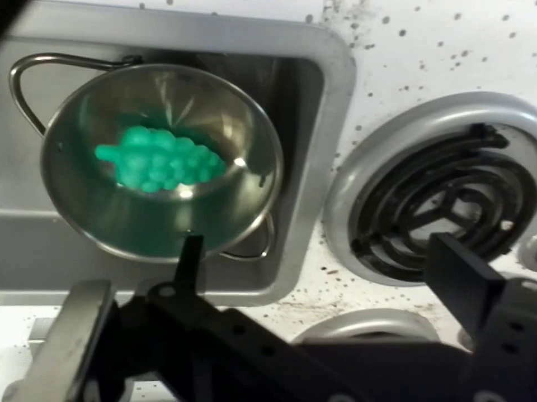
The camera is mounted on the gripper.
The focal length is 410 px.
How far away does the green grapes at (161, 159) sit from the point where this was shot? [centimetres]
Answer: 22.0 centimetres
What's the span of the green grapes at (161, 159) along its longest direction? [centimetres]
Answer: 7.1 centimetres
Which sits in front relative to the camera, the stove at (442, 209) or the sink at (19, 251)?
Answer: the stove
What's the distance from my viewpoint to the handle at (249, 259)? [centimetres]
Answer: 25.9 centimetres
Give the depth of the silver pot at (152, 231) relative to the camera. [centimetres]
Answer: 24.4 centimetres
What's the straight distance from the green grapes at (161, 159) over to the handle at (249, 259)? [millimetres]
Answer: 85 millimetres
